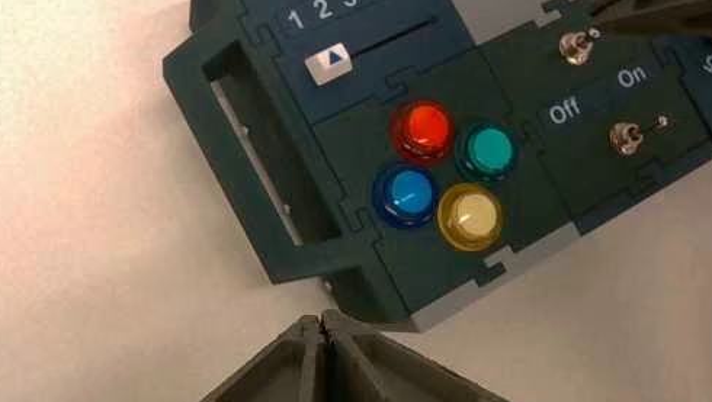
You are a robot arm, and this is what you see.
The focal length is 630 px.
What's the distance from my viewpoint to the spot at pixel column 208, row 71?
Approx. 297 mm.
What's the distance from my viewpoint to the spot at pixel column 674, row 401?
Approx. 420 mm.
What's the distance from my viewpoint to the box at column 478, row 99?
Approx. 325 mm.
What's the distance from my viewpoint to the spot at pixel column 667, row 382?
Approx. 420 mm.
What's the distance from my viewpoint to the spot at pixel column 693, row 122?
Approx. 361 mm.
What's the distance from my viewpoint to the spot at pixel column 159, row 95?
Approx. 355 mm.
